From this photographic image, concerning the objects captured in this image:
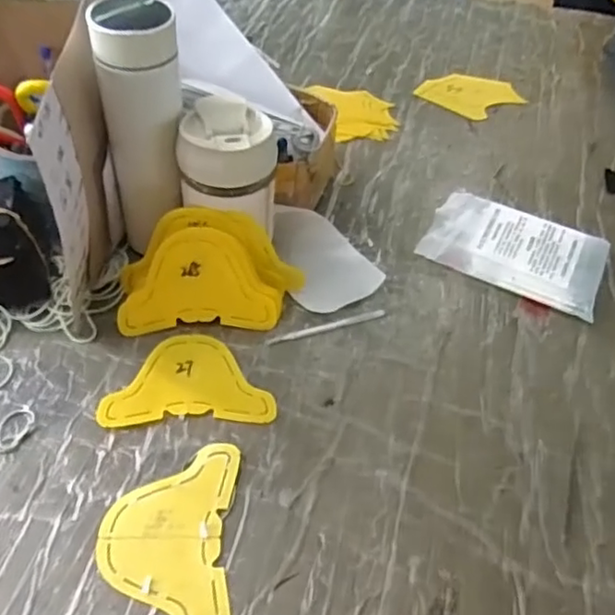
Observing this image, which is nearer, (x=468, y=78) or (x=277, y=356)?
(x=277, y=356)

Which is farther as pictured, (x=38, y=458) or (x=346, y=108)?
(x=346, y=108)

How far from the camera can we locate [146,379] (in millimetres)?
518

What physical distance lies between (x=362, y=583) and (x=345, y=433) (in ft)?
0.374

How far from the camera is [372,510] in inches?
17.99

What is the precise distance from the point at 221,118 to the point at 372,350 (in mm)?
235

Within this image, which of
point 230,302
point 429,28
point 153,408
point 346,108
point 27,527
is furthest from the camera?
point 429,28

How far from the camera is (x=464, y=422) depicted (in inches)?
20.18

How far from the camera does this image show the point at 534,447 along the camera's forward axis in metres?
0.497

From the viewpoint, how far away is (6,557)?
0.420 m

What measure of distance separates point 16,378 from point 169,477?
0.525 feet

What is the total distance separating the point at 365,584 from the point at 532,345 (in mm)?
263

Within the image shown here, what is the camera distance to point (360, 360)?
54.7cm

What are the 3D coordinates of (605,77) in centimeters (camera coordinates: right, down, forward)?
(41.1, -31.7, 86.0)

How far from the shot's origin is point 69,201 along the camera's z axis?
1.528 feet

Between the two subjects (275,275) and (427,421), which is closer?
(427,421)

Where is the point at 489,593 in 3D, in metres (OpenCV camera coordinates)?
(0.122, 0.192, 0.421)

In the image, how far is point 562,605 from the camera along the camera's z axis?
418 mm

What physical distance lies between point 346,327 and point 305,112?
245 mm

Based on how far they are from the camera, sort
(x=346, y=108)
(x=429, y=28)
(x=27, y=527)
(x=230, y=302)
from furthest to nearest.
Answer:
(x=429, y=28)
(x=346, y=108)
(x=230, y=302)
(x=27, y=527)

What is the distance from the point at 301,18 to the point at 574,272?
1.903ft

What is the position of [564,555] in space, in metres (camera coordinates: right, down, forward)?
(0.181, 0.175, 0.440)

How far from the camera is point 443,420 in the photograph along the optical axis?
51.3 cm
